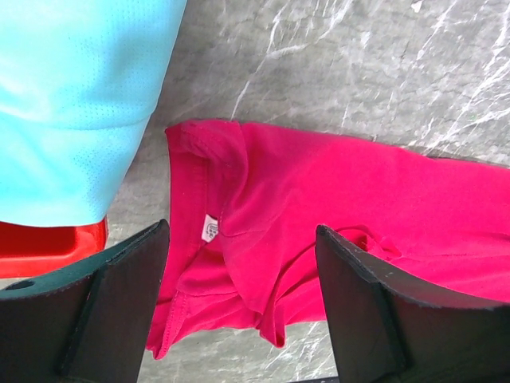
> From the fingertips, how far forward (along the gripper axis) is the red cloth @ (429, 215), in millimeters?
102 millimeters.
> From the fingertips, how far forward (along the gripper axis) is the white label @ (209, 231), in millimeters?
58 millimeters.
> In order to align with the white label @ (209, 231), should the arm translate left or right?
Left.
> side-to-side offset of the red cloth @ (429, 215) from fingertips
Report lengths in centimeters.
18.1 centimeters right.
